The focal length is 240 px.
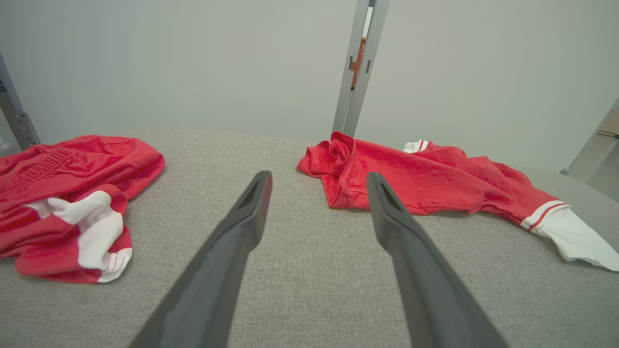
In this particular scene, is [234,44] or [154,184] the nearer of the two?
[154,184]

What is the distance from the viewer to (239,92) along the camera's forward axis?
27.58 inches

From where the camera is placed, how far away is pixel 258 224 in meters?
0.084

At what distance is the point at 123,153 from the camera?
0.960ft

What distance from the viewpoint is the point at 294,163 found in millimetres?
362

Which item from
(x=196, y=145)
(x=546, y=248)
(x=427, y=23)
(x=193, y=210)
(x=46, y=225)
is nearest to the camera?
(x=46, y=225)

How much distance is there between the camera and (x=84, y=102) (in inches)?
27.05

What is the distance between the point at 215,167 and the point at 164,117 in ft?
1.759

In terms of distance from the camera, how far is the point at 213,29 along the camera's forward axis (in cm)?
61.6

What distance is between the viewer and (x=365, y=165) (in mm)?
335

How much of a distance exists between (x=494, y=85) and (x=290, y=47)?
0.645 m

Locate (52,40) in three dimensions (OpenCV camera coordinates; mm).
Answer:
(-694, -342, 597)

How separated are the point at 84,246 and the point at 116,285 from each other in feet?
0.139

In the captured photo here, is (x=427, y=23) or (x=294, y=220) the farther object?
(x=427, y=23)

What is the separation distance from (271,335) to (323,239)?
9.8 cm

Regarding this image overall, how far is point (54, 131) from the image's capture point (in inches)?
28.62

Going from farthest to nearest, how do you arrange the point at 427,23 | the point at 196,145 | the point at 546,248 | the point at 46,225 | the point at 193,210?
1. the point at 427,23
2. the point at 196,145
3. the point at 546,248
4. the point at 193,210
5. the point at 46,225

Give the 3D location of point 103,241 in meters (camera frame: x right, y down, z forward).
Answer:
(-0.170, 0.063, 0.189)

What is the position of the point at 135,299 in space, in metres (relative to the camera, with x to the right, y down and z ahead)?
(-0.132, 0.102, 0.174)

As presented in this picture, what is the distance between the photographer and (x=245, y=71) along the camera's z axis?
0.673m

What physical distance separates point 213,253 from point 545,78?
1072 millimetres

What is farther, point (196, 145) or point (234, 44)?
point (234, 44)

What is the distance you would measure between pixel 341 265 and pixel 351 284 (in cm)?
1.9
